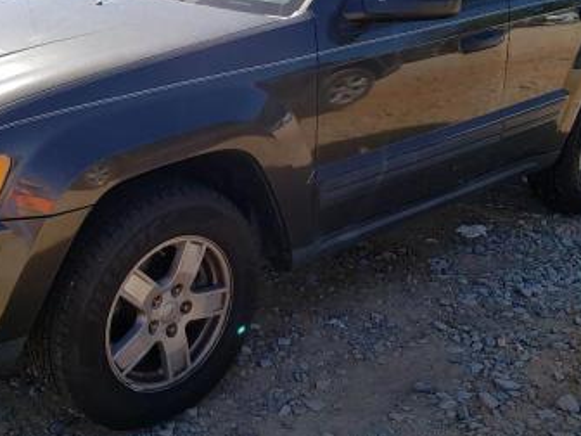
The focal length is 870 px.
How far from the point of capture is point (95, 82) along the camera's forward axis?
2493 millimetres

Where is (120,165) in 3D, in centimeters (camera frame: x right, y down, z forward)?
(-49, -15, 248)

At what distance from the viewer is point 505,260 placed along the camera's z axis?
4.48m

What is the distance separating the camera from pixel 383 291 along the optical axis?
405 centimetres

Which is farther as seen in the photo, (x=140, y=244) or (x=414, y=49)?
(x=414, y=49)

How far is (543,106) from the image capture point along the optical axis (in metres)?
4.41

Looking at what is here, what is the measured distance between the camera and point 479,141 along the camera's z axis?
4020 mm

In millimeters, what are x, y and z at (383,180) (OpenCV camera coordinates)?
(366, -151, 3501)

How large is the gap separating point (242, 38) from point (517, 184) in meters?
3.11

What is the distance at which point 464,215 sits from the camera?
5029 millimetres

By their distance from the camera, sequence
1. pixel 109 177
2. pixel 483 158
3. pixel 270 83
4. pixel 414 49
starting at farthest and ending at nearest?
pixel 483 158
pixel 414 49
pixel 270 83
pixel 109 177

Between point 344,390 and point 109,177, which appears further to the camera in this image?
point 344,390

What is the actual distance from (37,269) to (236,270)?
805 millimetres

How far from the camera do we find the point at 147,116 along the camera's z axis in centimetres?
255

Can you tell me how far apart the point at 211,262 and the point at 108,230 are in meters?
0.51

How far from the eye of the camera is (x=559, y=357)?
3.66 m

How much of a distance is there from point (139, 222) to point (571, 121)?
2.91 meters

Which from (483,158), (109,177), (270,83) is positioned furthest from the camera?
(483,158)

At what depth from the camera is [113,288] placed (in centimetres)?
261

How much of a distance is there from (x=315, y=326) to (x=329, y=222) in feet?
1.89

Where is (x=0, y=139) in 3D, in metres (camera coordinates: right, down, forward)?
(-0.78, -0.21, 2.27)

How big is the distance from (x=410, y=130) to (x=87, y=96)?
1555 millimetres

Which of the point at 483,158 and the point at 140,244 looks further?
the point at 483,158
